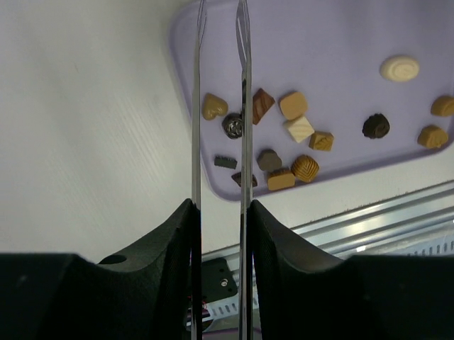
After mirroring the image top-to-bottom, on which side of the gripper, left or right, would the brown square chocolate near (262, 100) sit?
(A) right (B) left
A
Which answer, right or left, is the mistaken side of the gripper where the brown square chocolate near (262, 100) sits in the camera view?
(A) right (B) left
B
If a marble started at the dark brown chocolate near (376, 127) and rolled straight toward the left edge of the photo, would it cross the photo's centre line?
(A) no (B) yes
B
